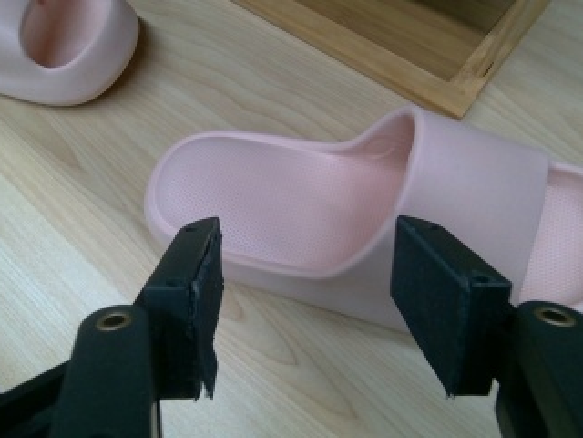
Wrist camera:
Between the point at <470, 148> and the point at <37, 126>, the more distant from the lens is the point at <37, 126>.
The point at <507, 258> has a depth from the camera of 17.6 cm.
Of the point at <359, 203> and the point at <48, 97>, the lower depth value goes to the point at <359, 203>.
